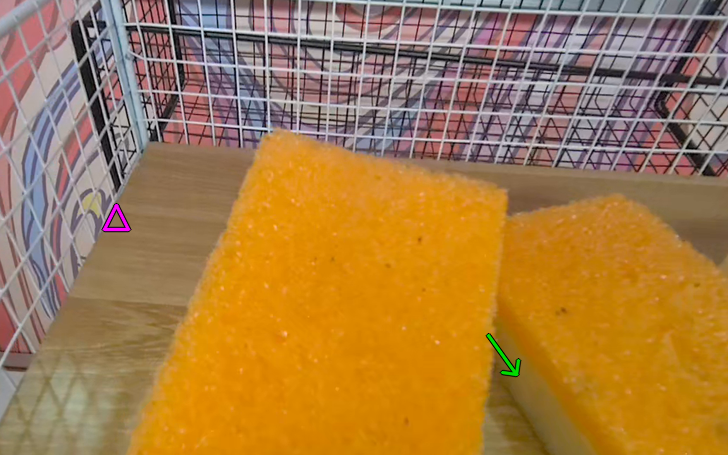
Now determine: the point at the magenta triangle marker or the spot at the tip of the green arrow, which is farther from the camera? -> The point at the magenta triangle marker
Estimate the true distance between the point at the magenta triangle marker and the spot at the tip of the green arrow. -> About 148 millimeters
